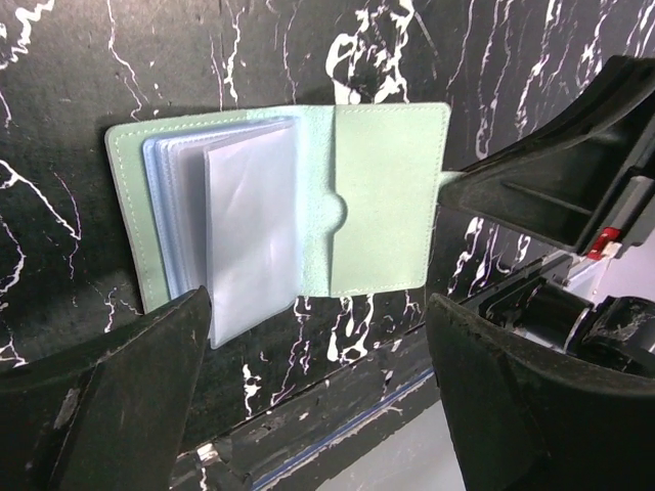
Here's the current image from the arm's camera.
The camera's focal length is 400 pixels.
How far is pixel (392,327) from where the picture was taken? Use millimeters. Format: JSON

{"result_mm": 314}

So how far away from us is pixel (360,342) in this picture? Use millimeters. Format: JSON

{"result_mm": 295}

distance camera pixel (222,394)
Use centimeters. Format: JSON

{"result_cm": 22.8}

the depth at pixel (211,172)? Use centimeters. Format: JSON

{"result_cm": 15.7}

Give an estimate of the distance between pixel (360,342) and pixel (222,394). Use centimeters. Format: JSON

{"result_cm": 10.9}

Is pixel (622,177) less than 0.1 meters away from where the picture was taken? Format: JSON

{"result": false}

